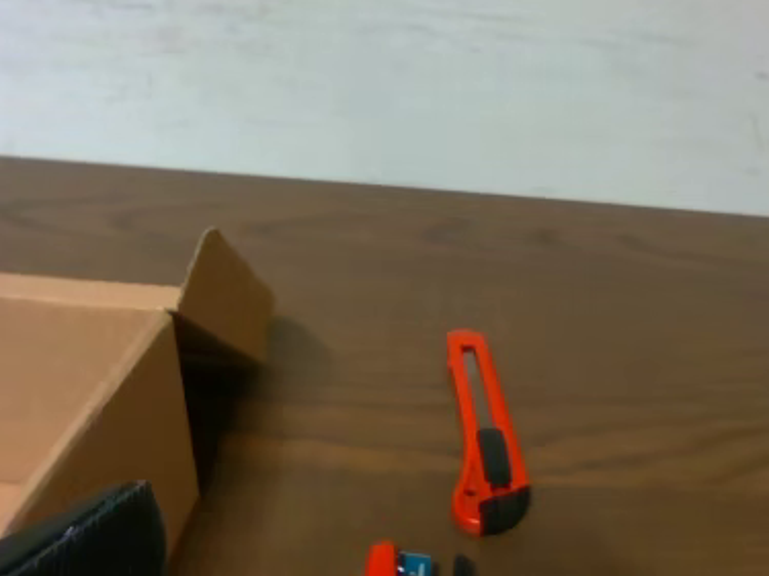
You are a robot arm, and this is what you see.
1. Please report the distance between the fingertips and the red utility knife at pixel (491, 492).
21.6 centimetres
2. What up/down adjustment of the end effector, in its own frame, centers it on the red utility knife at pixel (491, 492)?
13.9 centimetres down
